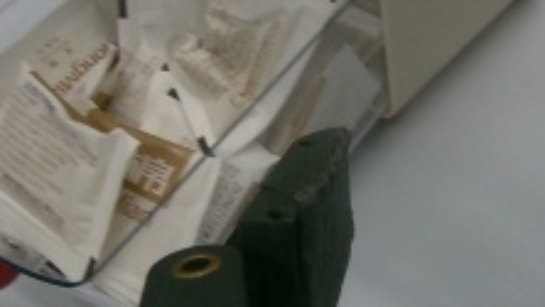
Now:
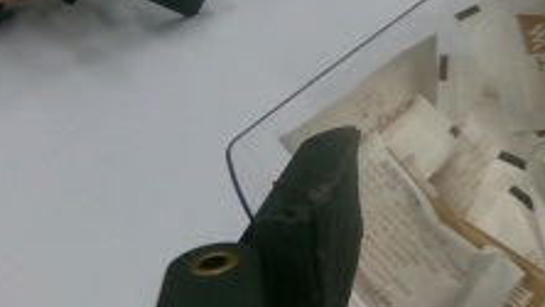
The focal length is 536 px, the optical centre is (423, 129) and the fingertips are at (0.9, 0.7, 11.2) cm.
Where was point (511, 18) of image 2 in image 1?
out of view
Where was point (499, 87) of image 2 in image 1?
[170, 12]
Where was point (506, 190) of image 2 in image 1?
[166, 93]
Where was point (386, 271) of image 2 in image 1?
[42, 180]
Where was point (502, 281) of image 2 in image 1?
[124, 153]
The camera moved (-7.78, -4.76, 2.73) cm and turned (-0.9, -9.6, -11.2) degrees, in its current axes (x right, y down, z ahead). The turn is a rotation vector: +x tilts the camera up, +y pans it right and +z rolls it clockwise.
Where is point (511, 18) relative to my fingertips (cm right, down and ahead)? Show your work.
Match in image 1: out of view, so can't triangulate
Depth by eye ≈ 19.6 cm
Right of the camera = (x − centre x) × depth ÷ focal length = (511 − 423) × 19.6 ÷ 536 = 3.2 cm
Down from the camera = (y − centre y) × depth ÷ focal length = (18 − 129) × 19.6 ÷ 536 = -4.1 cm
Offset = (right, down, depth) − fingertips = (3.2, -4.1, 19.6) − (0.9, 0.7, 11.2) = (2.3, -4.8, 8.4) cm
Between the fingers? no
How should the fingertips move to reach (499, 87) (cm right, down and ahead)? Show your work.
Match in image 1: (170, 12)
Lens distortion: small
Without the rotation = (170, 12) rotated by (0.9, 9.6, 11.2) degrees = (298, -26)
Shift in x = 298 − 499 = -201 px
Pixels from centre = 298 − 423 = -125 px
Depth = (focal length × move right − pixels from centre × move ahead) ÷ shift = (536 × (-7.78) − (-125) × 2.73) ÷ (-201) = (-4170.08 − (-341.25)) ÷ (-201) = -3828.83 ÷ (-201) = 19.0 cm
Right of the camera = (x − centre x) × depth ÷ focal length = (499 − 423) × 19.0 ÷ 536 = 2.7 cm
Down from the camera = (y − centre y) × depth ÷ focal length = (87 − 129) × 19.0 ÷ 536 = -1.5 cm
Offset = (right, down, depth) − fingertips = (2.7, -1.5, 19.0) − (0.9, 0.7, 11.2) = (1.8, -2.2, 7.8) cm
Between the fingers? no
